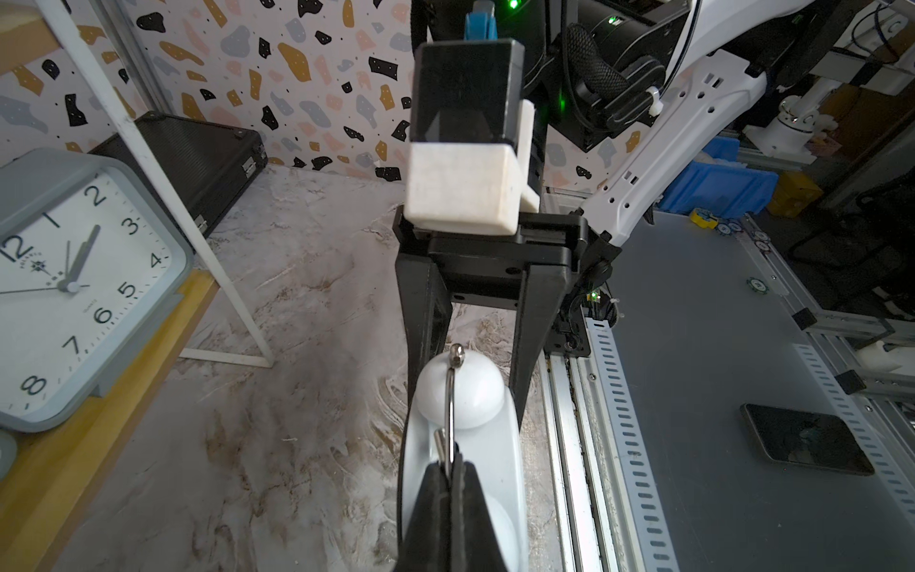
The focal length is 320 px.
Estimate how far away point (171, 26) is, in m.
0.536
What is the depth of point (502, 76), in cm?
8.5
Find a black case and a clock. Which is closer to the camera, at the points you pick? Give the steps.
Black case: pixel (211, 158), depth: about 53.6 cm
Clock: pixel (96, 259), depth: about 20.9 cm
Depths: 20.9 < 53.6
Closer to the camera: clock
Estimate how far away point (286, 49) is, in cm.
55.9
